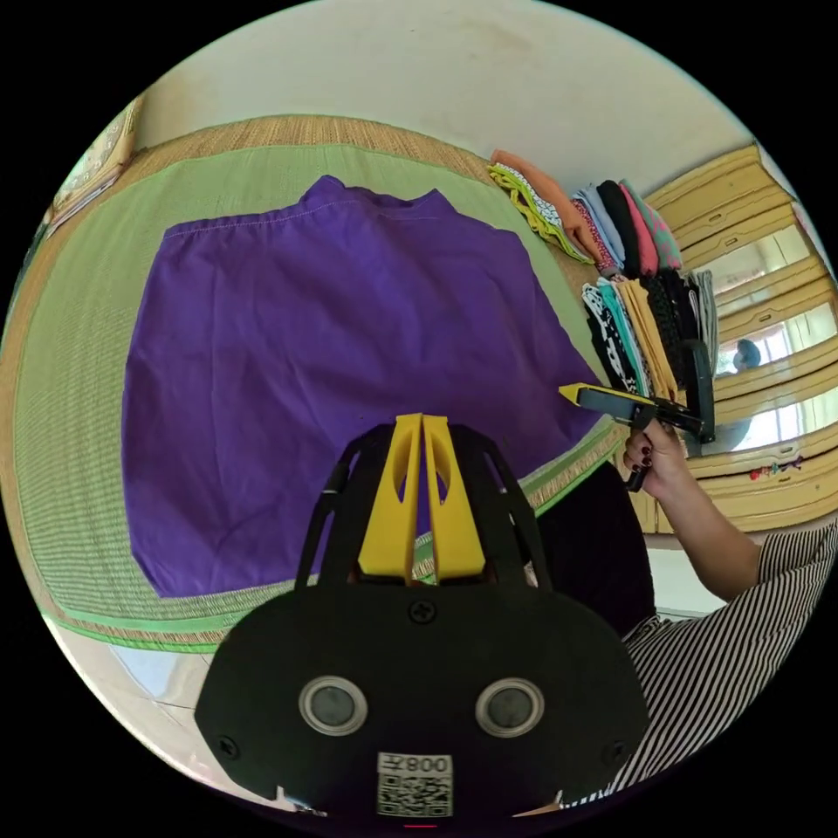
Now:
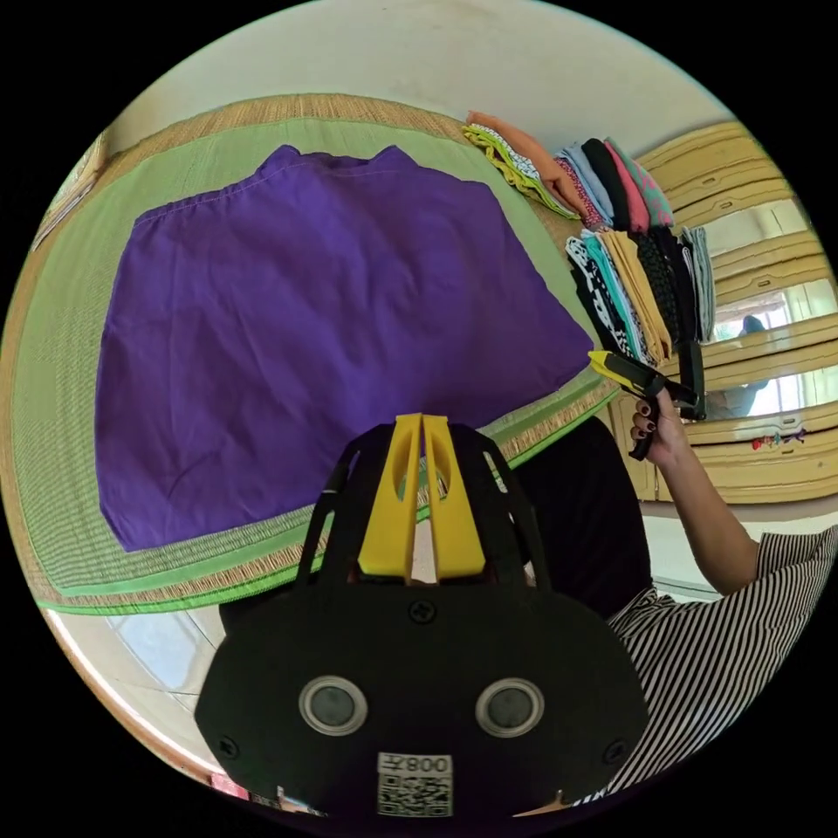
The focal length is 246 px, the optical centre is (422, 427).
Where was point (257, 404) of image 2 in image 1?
[315, 461]
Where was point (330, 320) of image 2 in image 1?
[388, 379]
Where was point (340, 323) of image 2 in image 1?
[397, 383]
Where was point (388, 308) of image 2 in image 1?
[441, 370]
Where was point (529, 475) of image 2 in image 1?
[551, 523]
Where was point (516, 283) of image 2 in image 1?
[545, 339]
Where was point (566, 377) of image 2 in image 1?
[585, 430]
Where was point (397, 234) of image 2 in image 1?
[447, 290]
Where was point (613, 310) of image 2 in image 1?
[624, 358]
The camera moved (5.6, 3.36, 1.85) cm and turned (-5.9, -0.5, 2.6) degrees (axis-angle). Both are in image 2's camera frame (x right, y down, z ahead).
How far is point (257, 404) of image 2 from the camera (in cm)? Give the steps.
Match in image 1: (315, 461)
Lens distortion: too large to triangulate
Depth ~ 19.3 cm
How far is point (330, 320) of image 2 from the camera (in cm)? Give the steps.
Match in image 1: (388, 379)
Lens distortion: too large to triangulate
Depth ~ 22.1 cm
